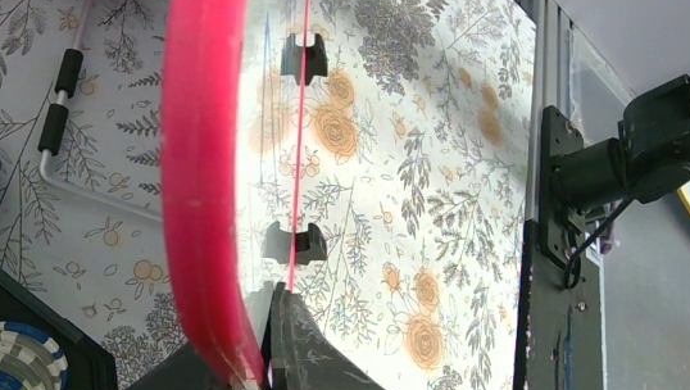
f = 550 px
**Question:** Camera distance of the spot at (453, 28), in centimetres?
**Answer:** 60.3

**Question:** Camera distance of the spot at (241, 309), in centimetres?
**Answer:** 7.4

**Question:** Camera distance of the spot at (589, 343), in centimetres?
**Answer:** 56.9

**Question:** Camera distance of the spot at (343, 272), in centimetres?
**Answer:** 38.2

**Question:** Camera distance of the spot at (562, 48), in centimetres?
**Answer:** 77.7

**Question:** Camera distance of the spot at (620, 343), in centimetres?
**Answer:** 61.4

